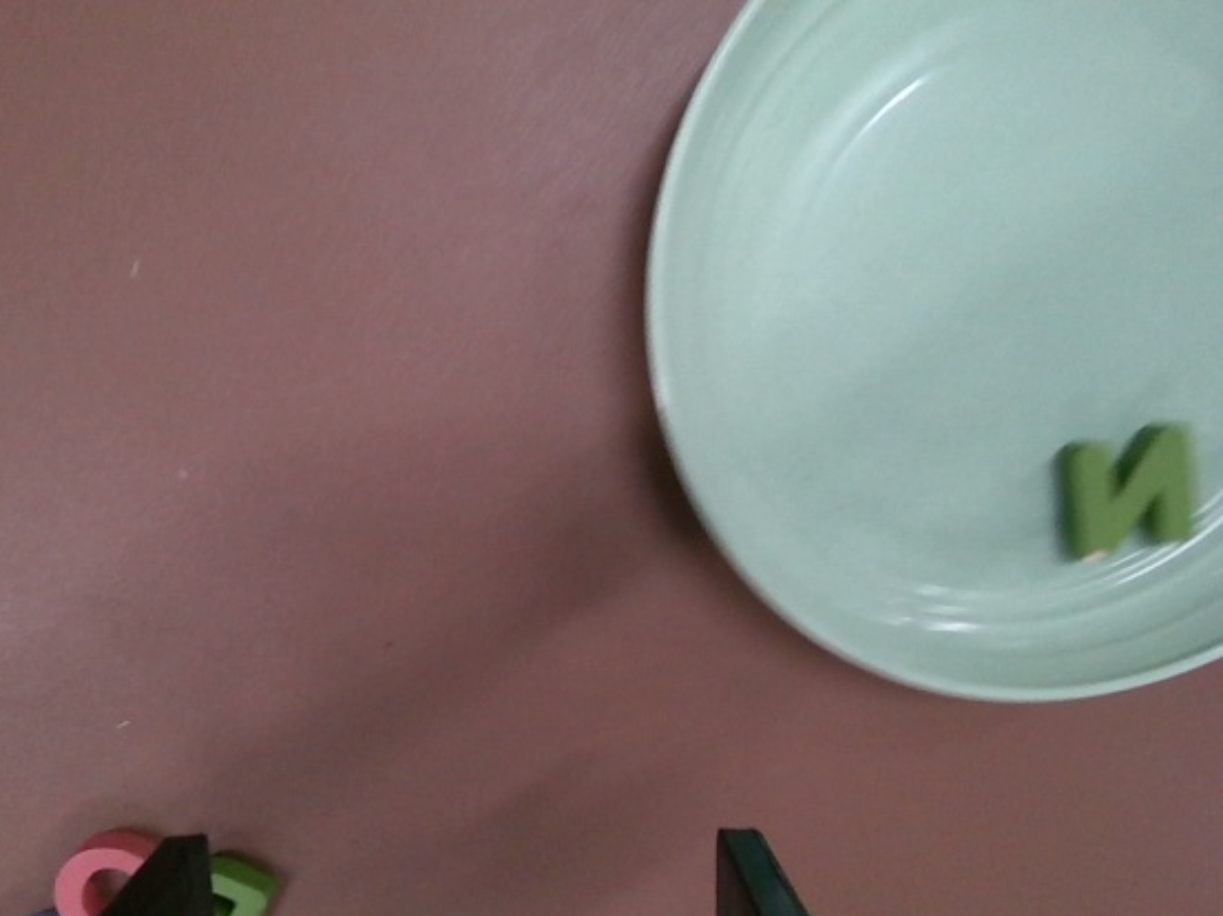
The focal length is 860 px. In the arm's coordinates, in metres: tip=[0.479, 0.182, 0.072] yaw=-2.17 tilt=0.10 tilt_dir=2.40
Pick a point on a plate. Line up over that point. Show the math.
Plate: at (936, 259)
Spot straight below the gripper: (482, 691)
Error right in the image ≈ 0.116 m
Error up in the image ≈ 0.114 m
Image right, in the arm's axes = (cos(yaw), sin(yaw)) = (cos(-2.17), sin(-2.17)) = (-0.564, -0.826)
Image up, in the arm's axes = (-sin(yaw), cos(yaw)) = (0.826, -0.564)
Move = error right × image right + error up × image up = 0.116 × (-0.564, -0.826) + 0.114 × (0.826, -0.564) = (0.029, -0.160) m
Goal = tip + move = (0.479, 0.182) + (0.029, -0.160) = (0.508, 0.022) m
Length of the move = √(0.029² + (-0.160)²) = 0.163 m
Already lined up (within 0.02 m)? 0.163 ≥ 0.02, so no
